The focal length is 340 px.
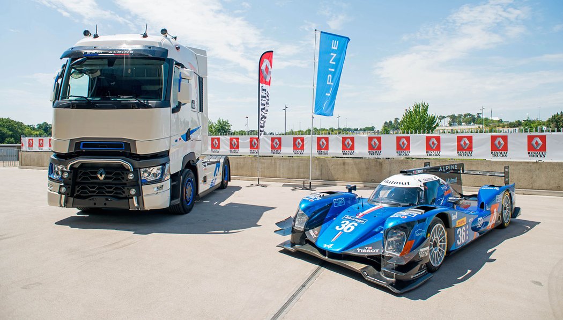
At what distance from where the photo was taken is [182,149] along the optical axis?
26.1ft

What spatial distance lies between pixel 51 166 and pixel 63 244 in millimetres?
2073

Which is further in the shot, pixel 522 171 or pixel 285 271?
pixel 522 171

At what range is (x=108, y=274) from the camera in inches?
181

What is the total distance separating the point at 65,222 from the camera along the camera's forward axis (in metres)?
7.49

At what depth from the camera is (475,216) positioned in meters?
5.83

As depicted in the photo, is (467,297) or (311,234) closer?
(467,297)

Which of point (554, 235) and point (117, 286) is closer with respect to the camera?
point (117, 286)

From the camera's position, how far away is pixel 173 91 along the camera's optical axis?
24.0ft

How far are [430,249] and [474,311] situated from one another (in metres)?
1.06

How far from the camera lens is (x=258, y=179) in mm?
14508

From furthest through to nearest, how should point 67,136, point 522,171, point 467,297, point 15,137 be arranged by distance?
point 15,137 > point 522,171 > point 67,136 > point 467,297

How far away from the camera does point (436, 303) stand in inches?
150

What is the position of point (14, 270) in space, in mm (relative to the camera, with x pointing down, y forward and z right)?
(1514, 4652, -3655)

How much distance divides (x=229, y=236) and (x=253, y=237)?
465mm

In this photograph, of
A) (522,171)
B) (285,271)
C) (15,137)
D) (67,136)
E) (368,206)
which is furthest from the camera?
(15,137)

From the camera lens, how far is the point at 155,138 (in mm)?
6809

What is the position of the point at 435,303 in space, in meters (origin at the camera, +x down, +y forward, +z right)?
(1.61, 3.81, 1.73)

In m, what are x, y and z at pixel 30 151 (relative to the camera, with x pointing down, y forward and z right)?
(-0.53, 21.50, -15.88)

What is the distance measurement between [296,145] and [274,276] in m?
11.2

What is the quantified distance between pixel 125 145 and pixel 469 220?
253 inches

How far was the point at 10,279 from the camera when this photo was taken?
14.3 feet

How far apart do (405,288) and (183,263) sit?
3108 millimetres
